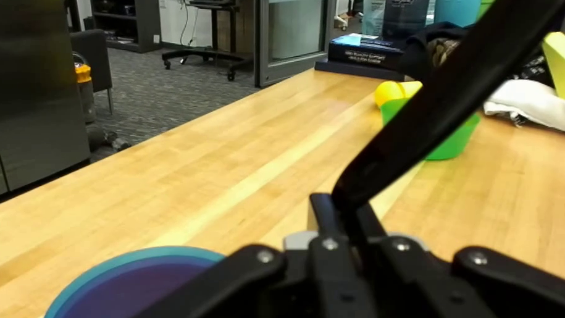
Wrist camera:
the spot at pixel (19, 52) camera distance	223.2 cm.
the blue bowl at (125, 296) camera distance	24.2 cm.
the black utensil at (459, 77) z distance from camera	10.7 cm.
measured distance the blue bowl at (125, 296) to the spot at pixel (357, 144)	43.0 cm.
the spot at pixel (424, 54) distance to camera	84.3 cm.
